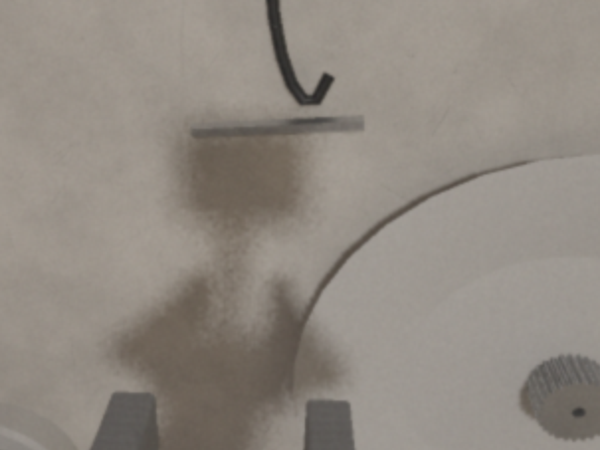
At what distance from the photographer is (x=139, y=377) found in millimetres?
339

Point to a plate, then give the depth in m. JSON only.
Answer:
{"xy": [535, 294], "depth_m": 0.288}

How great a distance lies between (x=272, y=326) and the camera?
314 mm

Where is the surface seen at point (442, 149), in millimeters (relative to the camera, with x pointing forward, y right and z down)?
(262, 63, -33)

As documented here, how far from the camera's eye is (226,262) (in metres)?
0.30

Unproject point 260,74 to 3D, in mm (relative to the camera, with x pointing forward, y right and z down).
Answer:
(253, -17, -65)

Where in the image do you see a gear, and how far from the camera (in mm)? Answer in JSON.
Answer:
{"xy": [573, 397], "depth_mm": 289}

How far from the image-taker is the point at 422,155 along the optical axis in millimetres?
264

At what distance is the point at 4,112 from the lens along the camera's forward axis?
270 mm

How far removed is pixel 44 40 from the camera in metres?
0.25

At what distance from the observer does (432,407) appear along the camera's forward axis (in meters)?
0.33

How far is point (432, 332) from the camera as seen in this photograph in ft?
0.99
